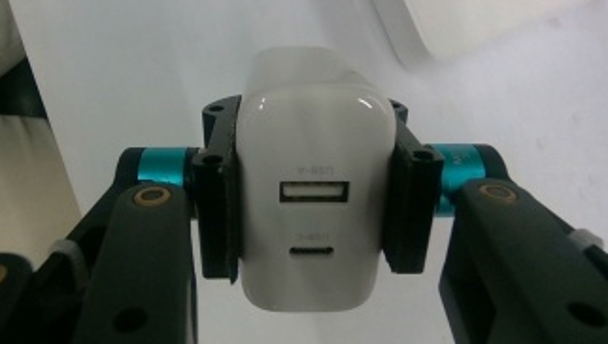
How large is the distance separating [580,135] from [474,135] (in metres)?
0.05

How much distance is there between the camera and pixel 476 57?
185 mm

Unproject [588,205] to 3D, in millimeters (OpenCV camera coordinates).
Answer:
(126, 14, 195)

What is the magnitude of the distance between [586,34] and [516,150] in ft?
0.19

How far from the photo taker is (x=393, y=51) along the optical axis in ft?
0.59

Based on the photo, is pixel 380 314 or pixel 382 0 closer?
pixel 382 0

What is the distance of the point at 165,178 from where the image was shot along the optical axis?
87 mm

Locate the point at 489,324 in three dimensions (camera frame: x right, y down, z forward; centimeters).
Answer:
(3.1, 2.5, 7.2)

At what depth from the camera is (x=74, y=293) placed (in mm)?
64

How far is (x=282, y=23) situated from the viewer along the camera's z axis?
0.18 metres

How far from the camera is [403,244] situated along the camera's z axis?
0.09m

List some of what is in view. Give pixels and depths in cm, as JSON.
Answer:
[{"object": "white USB charger", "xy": [312, 182], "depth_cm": 9.0}]

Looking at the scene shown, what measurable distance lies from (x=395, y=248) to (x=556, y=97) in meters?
0.14

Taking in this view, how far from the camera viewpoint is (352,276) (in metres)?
0.10

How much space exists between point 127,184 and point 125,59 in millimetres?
109

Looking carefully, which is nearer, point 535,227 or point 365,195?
point 535,227

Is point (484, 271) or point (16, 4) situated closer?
point (484, 271)

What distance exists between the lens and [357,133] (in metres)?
0.09
